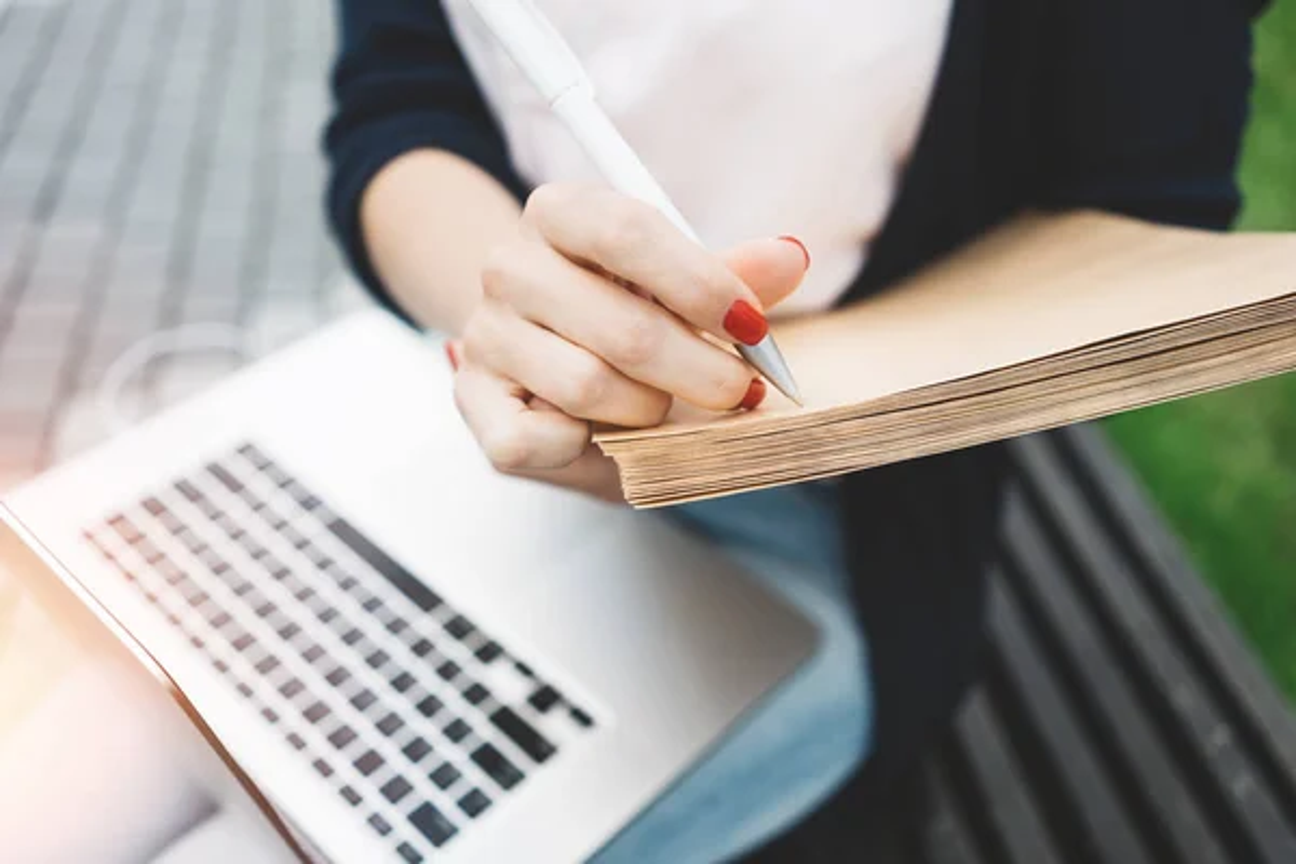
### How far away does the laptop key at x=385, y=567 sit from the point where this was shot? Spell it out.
Eighty-nine centimetres

